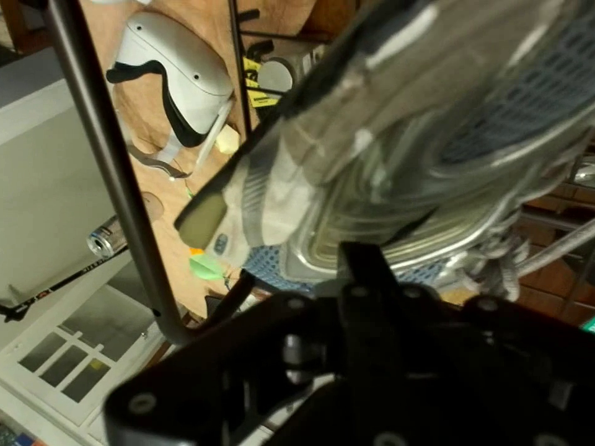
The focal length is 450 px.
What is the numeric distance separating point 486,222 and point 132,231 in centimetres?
15.7

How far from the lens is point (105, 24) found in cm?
68.0

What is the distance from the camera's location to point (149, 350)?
200.1 cm

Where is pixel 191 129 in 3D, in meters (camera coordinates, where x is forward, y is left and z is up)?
(0.628, 0.148, 0.130)

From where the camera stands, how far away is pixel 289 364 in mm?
124

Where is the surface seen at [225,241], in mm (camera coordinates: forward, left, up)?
(207, 33, -9)

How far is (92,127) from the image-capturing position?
0.603ft

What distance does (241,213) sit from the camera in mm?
188

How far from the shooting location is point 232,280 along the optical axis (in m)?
0.818

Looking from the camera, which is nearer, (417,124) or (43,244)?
(417,124)

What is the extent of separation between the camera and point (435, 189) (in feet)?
0.476

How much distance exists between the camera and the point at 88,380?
1.901 meters

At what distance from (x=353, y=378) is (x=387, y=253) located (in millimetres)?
92

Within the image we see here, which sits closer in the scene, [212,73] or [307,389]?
[307,389]

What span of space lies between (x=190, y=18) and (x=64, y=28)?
1.638ft

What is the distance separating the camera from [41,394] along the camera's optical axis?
1.847 metres

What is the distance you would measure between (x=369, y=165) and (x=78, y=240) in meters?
2.165

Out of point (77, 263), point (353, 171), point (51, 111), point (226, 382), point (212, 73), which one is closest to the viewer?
point (226, 382)

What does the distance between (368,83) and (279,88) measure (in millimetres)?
392

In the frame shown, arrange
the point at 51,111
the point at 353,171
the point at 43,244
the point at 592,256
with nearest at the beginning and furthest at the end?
1. the point at 353,171
2. the point at 592,256
3. the point at 51,111
4. the point at 43,244

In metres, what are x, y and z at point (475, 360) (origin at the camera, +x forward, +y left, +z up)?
(0.094, -0.036, -0.028)

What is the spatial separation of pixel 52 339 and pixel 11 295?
0.313m

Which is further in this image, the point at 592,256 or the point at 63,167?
the point at 63,167
